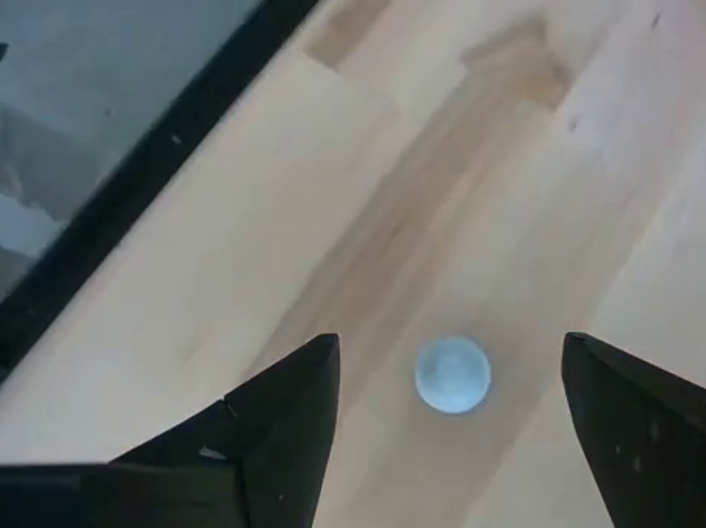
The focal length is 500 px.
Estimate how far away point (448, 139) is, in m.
0.168
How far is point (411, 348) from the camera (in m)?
0.151
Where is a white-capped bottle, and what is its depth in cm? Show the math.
Pixel: (453, 375)
Edges: (414, 375), (492, 375)
Size in pixels = 492 - 414 = 78 px
Actual size ~ 1.8 cm
Distance from the camera = focal length * actual size / size in pixels = 500 * 1.8 / 78 = 11.5 cm
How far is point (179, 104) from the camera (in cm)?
18.1
